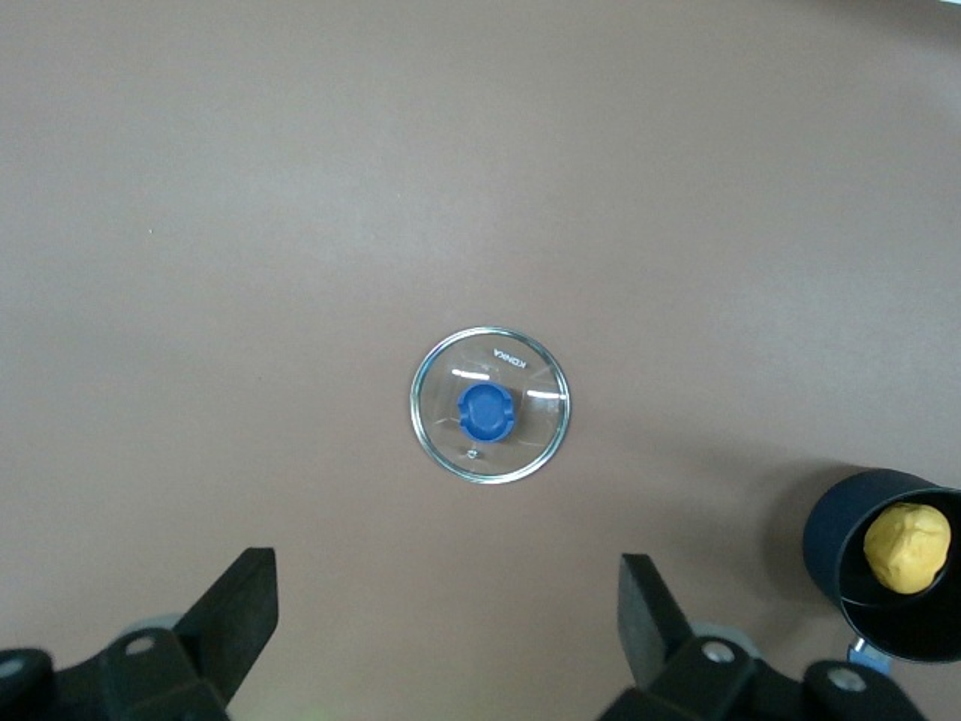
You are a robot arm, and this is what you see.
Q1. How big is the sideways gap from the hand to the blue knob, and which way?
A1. Right by 1.0 centimeters.

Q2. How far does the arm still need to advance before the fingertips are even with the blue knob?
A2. Approx. 42.0 centimeters.

